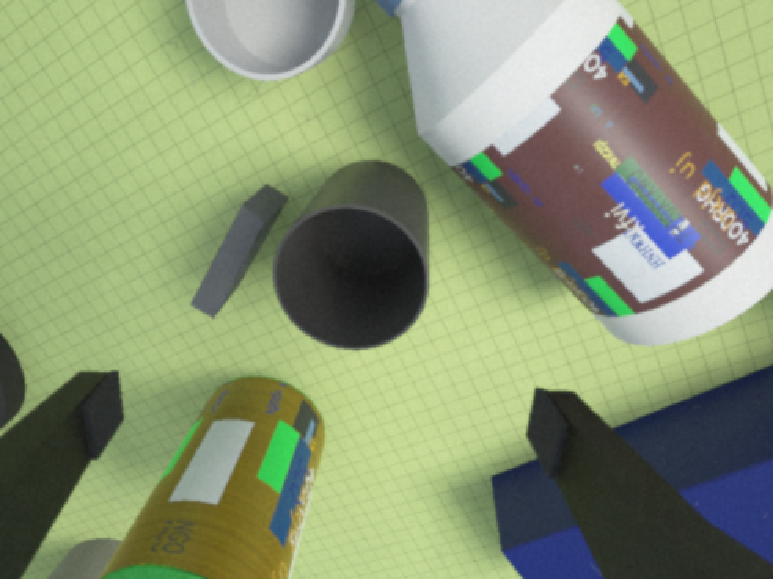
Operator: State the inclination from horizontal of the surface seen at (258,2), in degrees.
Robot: about 0°
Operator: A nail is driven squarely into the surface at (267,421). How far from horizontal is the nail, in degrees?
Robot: about 0°
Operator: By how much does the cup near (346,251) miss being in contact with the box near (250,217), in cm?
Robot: about 1.2 centimetres
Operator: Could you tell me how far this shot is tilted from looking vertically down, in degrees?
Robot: about 24°
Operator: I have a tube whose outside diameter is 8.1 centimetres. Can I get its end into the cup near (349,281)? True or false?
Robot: false
